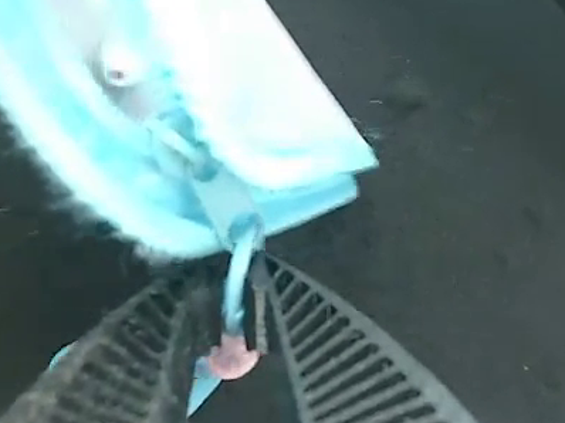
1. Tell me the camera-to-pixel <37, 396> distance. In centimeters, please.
9.4 cm.
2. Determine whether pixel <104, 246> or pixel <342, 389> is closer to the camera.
Pixel <342, 389>.
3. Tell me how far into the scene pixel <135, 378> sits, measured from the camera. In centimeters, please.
9.9 cm.
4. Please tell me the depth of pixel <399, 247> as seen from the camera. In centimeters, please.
30.4 cm.
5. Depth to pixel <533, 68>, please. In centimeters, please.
40.3 cm.
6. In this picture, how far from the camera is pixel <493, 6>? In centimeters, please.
41.1 cm.
